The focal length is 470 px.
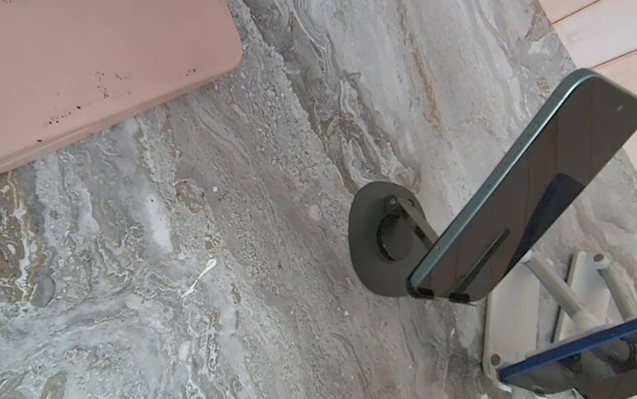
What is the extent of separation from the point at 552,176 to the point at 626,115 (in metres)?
0.045

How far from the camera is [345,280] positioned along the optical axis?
0.344 m

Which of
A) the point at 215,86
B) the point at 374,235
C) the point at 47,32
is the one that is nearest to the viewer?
the point at 47,32

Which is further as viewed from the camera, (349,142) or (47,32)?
(349,142)

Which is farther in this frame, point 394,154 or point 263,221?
point 394,154

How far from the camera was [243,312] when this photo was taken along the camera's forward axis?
291 mm

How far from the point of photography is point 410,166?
401 mm

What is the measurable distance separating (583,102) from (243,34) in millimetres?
203

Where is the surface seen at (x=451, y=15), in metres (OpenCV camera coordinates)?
(0.117, -0.155, 0.466)

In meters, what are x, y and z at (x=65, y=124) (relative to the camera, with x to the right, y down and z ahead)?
(-0.123, -0.034, 0.217)

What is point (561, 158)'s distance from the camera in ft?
0.936

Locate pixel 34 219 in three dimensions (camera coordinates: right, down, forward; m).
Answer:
(-0.148, 0.010, 0.227)

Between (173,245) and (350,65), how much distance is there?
19.7 centimetres

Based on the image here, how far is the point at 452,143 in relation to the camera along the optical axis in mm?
439

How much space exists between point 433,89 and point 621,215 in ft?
1.035

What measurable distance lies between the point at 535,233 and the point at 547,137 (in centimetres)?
7.4

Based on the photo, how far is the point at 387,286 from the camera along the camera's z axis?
0.364 m

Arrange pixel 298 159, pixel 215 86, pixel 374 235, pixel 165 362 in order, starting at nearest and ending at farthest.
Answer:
pixel 165 362 → pixel 215 86 → pixel 298 159 → pixel 374 235

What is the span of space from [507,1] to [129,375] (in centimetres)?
48.9

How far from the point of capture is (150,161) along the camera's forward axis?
10.65 inches

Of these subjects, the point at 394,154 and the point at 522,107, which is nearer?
the point at 394,154

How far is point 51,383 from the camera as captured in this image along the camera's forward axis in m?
0.220

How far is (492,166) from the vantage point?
46.7 centimetres
